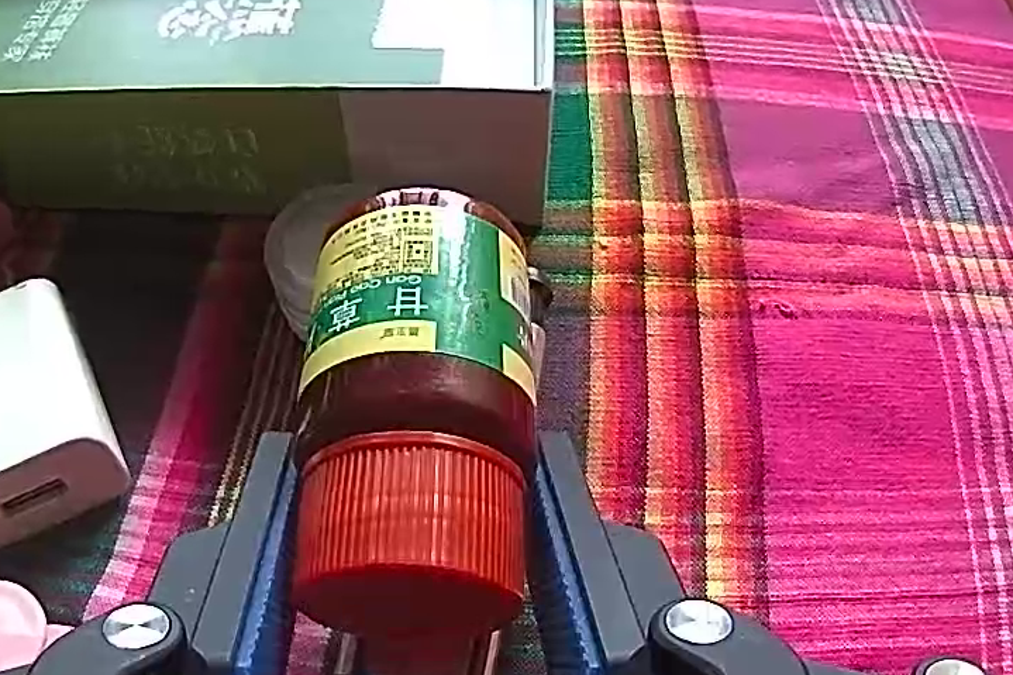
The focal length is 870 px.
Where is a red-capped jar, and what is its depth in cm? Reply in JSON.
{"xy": [413, 426], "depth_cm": 10.1}
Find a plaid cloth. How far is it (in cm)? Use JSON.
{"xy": [946, 323], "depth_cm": 14.9}
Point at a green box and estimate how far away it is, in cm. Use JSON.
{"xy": [226, 11], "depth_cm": 23.6}
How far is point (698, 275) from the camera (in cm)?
16.4
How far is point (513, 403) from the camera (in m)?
0.106
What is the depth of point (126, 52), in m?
0.228
